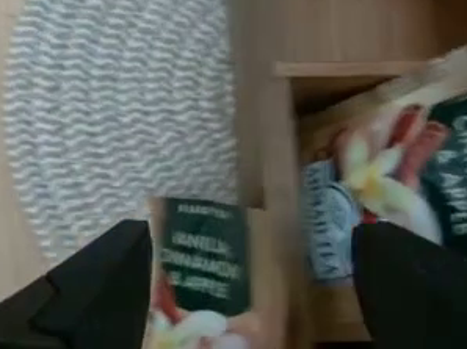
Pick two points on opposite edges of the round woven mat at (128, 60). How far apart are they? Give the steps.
True size ≈ 8.0 cm
Edge pixels: (6, 69), (230, 54)
Apparent size = √((230 - 6)² + (69 - 54)²) = 225 px
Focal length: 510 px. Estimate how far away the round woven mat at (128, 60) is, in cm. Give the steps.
Distance = focal length × true size / apparent size = 510 × 8.0 / 225 = 18.1 cm
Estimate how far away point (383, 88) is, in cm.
13.5
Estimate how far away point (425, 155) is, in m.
0.12
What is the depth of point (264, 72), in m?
0.13
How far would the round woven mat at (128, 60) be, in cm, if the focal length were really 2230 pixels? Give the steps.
Distance = focal length × true size / apparent size = 2230 × 8.0 / 225 = 79.3 cm
